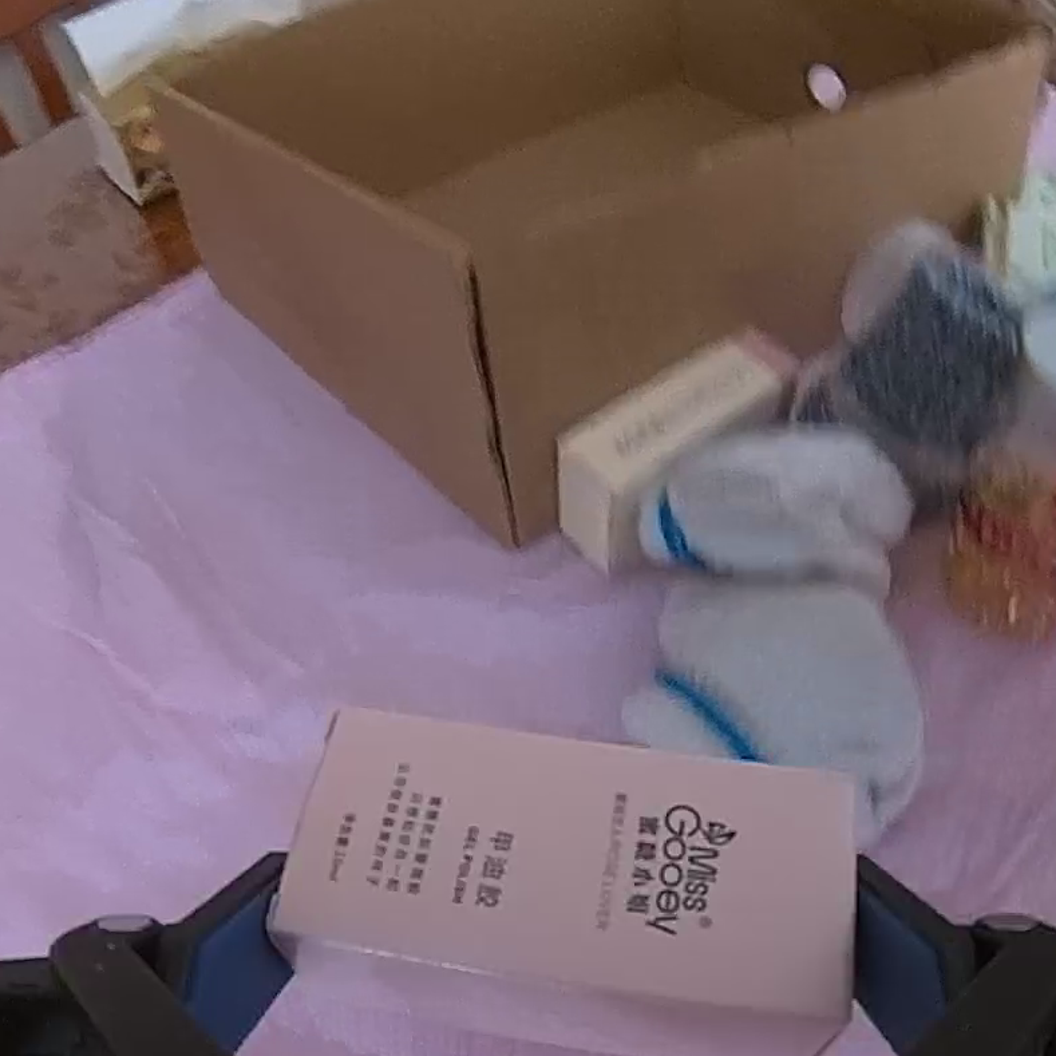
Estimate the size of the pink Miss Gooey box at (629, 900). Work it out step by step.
Physical size: about 7.6 cm
Edges: (289, 855), (852, 930)
Apparent size = sqrt((852 - 289)^2 + (930 - 855)^2) = 568 px
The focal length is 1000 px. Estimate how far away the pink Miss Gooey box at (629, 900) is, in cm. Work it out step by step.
Depth = focal length * physical size / apparent size = 1000 * 7.6 / 568 = 13.4 cm
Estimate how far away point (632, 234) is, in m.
0.238
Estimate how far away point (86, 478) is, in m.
0.335
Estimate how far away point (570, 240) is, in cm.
22.6
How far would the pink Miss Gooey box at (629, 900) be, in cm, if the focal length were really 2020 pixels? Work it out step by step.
Depth = focal length * physical size / apparent size = 2020 * 7.6 / 568 = 27.0 cm
